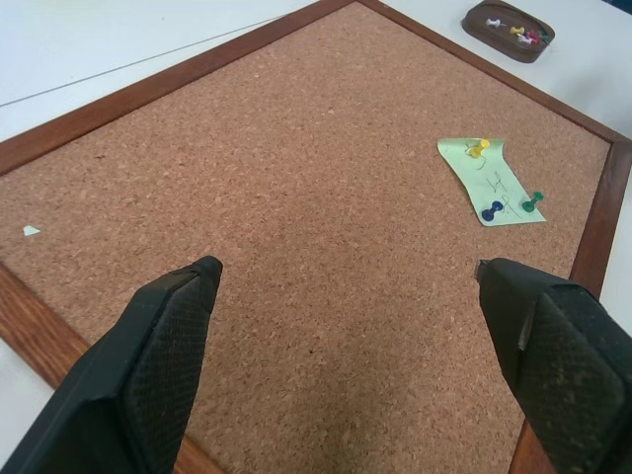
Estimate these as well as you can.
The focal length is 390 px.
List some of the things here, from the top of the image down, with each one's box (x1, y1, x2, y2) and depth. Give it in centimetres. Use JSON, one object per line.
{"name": "framed cork board", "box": [0, 0, 632, 474], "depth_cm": 17.6}
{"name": "brown tray", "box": [462, 0, 555, 63], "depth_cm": 39.3}
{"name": "green paper note", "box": [437, 138, 545, 226], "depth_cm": 25.7}
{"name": "push pin", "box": [468, 139, 491, 158], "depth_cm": 26.7}
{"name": "push pin", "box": [522, 192, 544, 212], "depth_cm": 24.5}
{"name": "push pin", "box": [481, 200, 504, 222], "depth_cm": 23.4}

